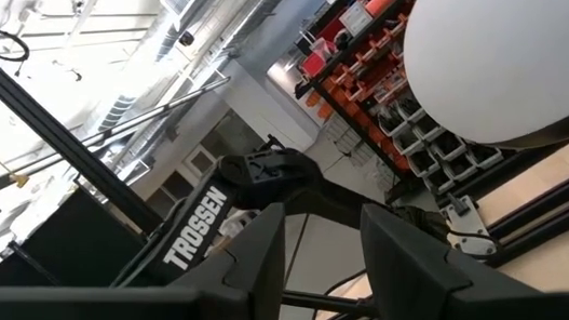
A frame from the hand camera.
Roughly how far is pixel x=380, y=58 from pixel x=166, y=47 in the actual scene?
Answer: 3.22 m
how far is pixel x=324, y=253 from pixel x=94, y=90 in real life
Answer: 3.36 m
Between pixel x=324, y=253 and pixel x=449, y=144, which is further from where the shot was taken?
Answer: pixel x=324, y=253
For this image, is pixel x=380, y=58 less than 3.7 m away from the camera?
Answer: yes
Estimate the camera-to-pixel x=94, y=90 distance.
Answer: 4.25 m
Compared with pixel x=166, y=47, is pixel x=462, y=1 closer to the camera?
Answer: yes
